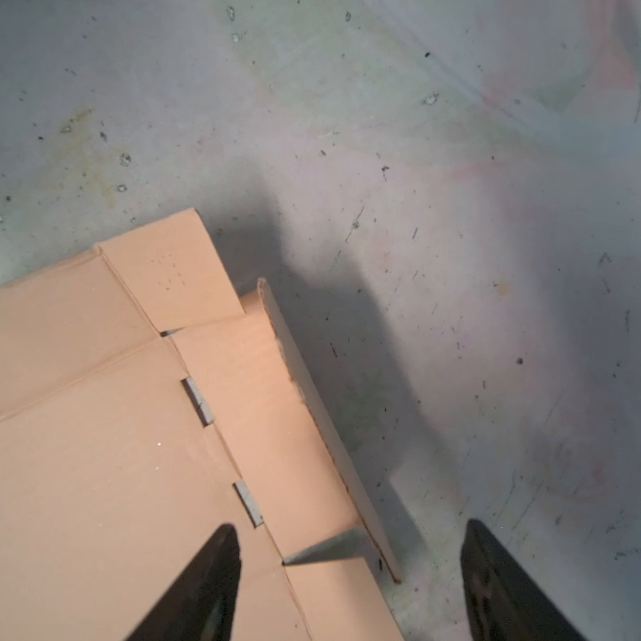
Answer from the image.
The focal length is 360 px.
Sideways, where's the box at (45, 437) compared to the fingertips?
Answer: 0.118 metres left.
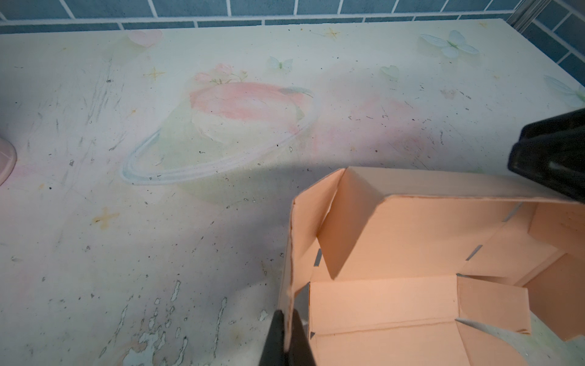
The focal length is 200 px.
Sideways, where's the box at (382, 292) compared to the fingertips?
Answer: 0.088 metres right.
